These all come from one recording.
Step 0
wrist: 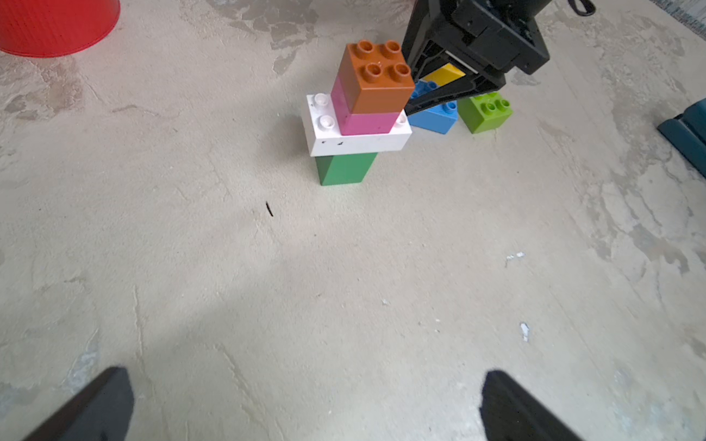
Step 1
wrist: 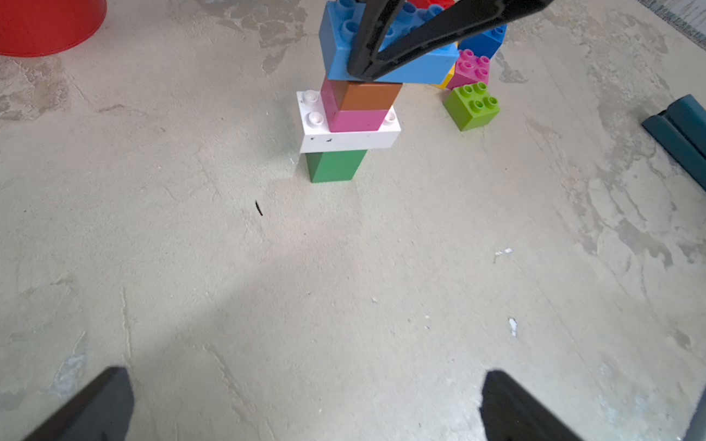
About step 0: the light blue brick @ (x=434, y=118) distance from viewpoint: 0.31 m
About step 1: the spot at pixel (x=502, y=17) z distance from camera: 0.15 m
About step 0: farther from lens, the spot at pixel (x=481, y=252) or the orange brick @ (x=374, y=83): The spot at pixel (x=481, y=252)
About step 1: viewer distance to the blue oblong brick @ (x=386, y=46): 0.16 m
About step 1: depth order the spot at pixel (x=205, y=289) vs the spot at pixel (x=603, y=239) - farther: The spot at pixel (x=603, y=239)
